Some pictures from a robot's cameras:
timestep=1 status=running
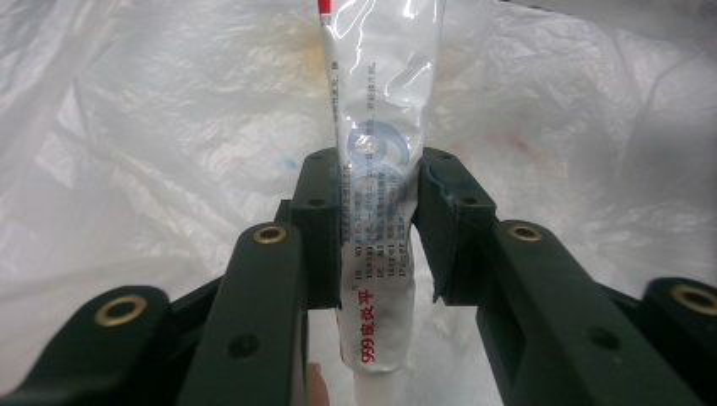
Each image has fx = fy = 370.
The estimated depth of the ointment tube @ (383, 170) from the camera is 86 mm.
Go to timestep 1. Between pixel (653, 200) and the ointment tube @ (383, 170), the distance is 211 mm.
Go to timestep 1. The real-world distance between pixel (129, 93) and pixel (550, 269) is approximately 261 mm.
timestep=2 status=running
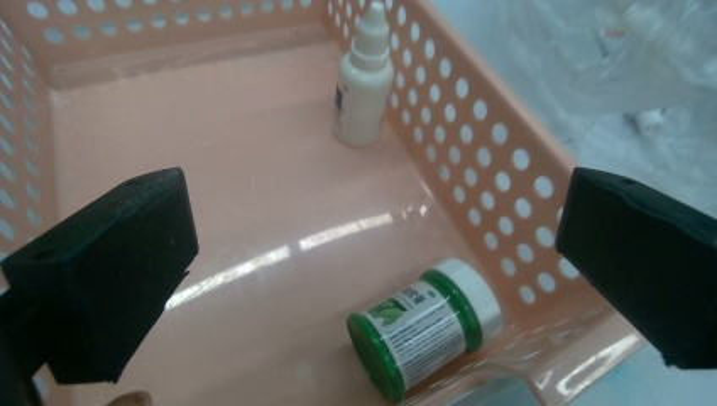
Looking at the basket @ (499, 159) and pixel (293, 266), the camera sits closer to the basket @ (499, 159).
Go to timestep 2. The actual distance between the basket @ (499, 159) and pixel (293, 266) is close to 112 mm.
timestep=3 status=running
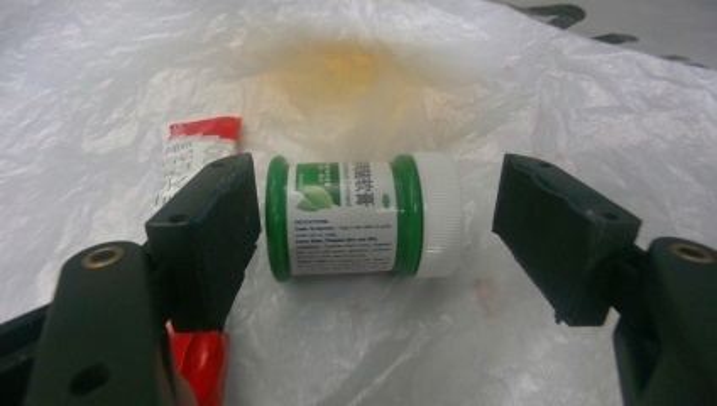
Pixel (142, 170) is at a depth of 142 mm.
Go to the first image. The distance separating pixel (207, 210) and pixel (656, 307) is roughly 181 mm.
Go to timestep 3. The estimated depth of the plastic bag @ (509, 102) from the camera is 177 mm.
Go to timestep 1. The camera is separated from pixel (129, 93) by 234 mm.
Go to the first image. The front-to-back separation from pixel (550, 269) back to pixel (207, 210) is 124 mm.
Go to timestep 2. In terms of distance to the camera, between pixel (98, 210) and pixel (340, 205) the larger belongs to pixel (340, 205).
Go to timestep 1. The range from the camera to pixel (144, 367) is 53 mm.
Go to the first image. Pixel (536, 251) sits 69 mm from the camera.
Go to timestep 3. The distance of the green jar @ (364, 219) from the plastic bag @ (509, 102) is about 116 mm.
